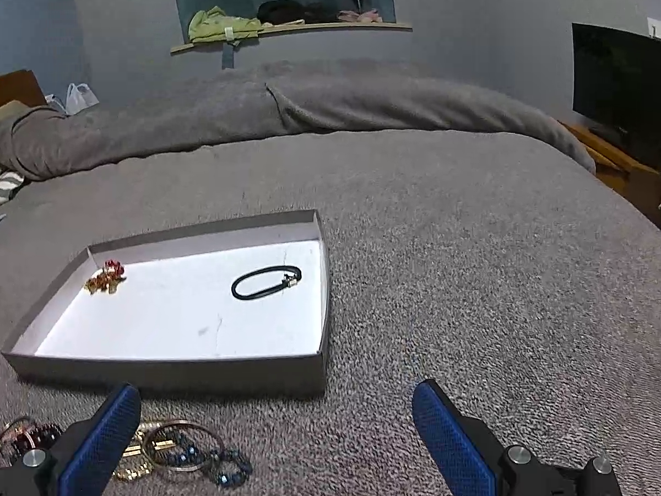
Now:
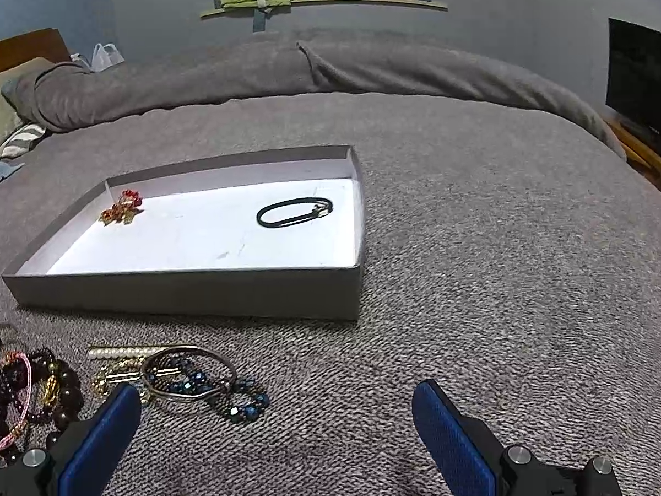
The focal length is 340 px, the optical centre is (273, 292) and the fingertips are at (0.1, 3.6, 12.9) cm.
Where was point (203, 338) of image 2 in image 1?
[192, 413]
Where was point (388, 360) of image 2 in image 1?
[350, 428]
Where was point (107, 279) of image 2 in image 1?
[104, 363]
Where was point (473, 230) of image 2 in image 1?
[434, 285]
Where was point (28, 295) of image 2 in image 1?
[27, 369]
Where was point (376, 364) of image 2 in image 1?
[340, 432]
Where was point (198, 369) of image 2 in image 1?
[191, 442]
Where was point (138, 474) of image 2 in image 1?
out of view
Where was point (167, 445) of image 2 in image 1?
out of view
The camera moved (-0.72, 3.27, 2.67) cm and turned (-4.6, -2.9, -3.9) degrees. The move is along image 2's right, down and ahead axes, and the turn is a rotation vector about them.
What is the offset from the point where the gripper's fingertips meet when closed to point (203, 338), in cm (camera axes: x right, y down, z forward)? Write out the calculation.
Same point in image 1: (192, 413)
Lens distortion: too large to triangulate
Estimated depth ~ 19.3 cm
Right of the camera = (x - centre x) * depth / focal length = (203 - 273) * 19.3 / 340 = -4.0 cm
Down from the camera = (y - centre y) * depth / focal length = (338 - 292) * 19.3 / 340 = 2.6 cm
From the fingertips = (right, down, depth) - fingertips = (-4.0, 2.6, 19.3) - (0.1, 3.6, 12.9) = (-4.1, -1.0, 6.4) cm
If I closed now, would that point be between the fingertips? no
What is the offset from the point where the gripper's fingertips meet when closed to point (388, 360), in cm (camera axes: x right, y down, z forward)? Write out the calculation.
Same point in image 1: (350, 428)
Lens distortion: too large to triangulate
Estimated depth ~ 15.8 cm
Right of the camera ~ 5.6 cm
Down from the camera ~ 3.4 cm
From the fingertips = (right, down, depth) - fingertips = (5.6, 3.4, 15.8) - (0.1, 3.6, 12.9) = (5.5, -0.2, 2.9) cm
If I closed now, would that point be between the fingertips? no
